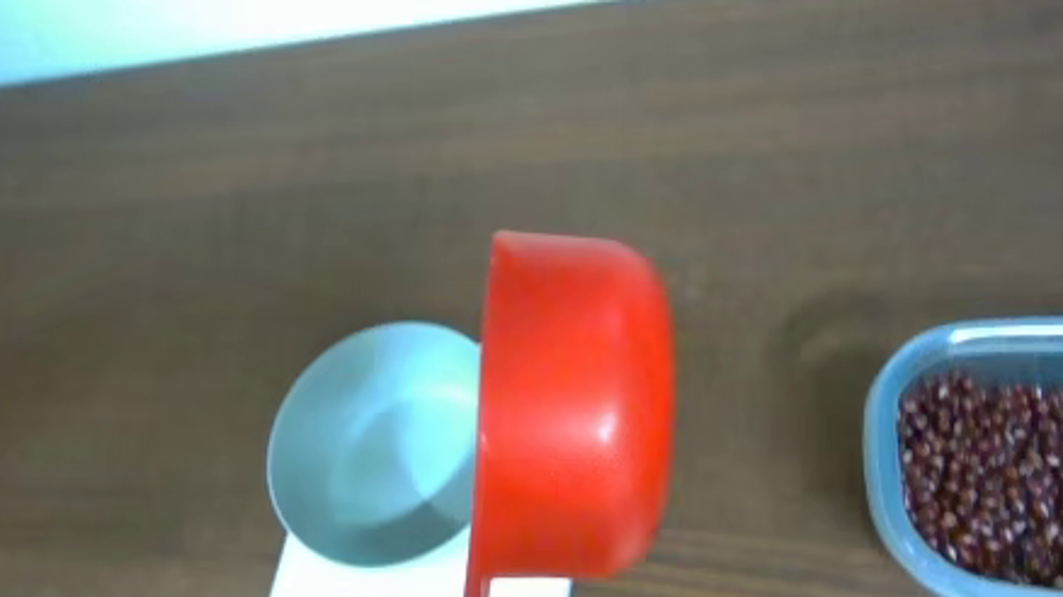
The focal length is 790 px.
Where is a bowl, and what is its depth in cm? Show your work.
Position in the image: (374, 421)
Opposite edges: (365, 565), (378, 327)
Size in the image = √((378 - 365)² + (565 - 327)²) = 238 px
Physical size ≈ 11.4 cm
Depth = focal length × physical size / size in the image = 790 × 11.4 / 238 = 37.8 cm
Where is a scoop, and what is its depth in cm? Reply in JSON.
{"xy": [573, 447], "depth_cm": 9.4}
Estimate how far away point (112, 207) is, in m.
0.621
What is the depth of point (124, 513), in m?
0.489
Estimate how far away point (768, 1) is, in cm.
52.9
